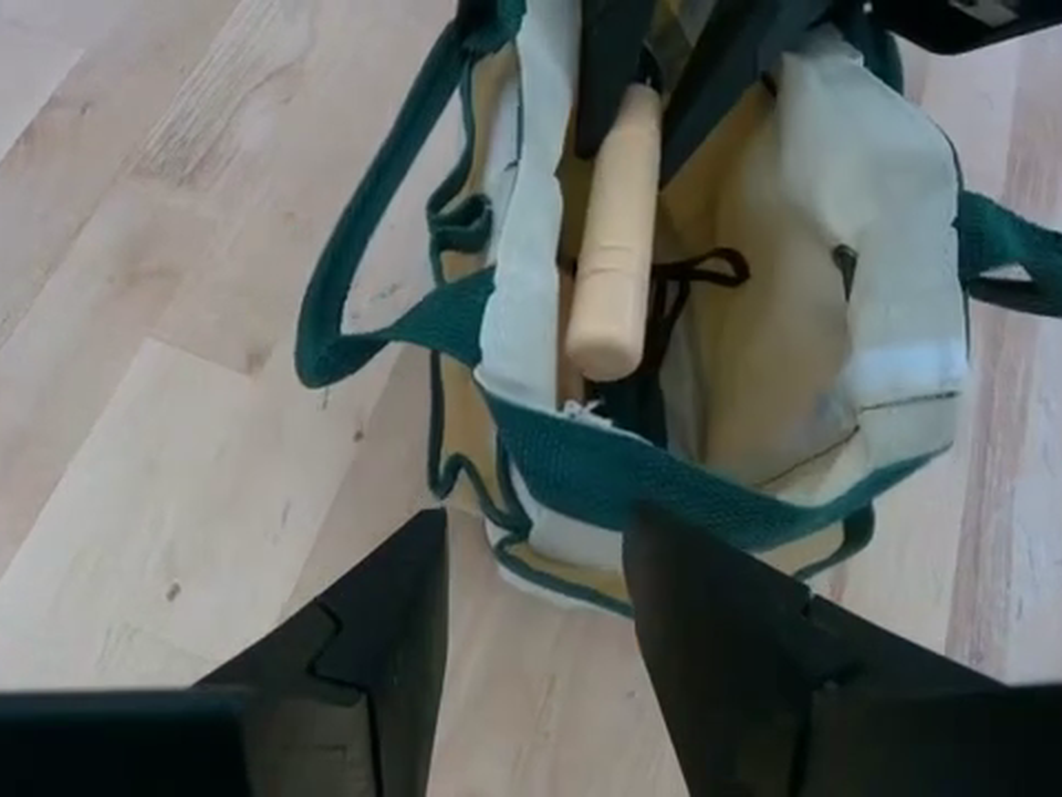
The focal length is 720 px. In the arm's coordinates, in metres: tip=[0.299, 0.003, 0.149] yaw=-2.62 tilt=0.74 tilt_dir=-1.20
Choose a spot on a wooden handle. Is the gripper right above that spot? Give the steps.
Wooden handle: pixel (602, 330)
Where the gripper would land: (432, 624)
Offset right in the image ~ 0.022 m
Offset up in the image ~ 0.046 m
Image right, in the arm's axes = (cos(yaw), sin(yaw)) = (cos(-2.62), sin(-2.62)) = (-0.867, -0.498)
Image up, in the arm's axes = (-sin(yaw), cos(yaw)) = (0.498, -0.867)
Move = offset right * image right + offset up * image up = 0.022 * (-0.867, -0.498) + 0.046 * (0.498, -0.867) = (0.004, -0.051) m
Goal = tip + move = (0.299, 0.003) + (0.004, -0.051) = (0.303, -0.048) m
Distance to move = sqrt(0.004**2 + (-0.051)**2) = 0.051 m
Lined up (within 0.02 m)? 0.051 >= 0.02, so no
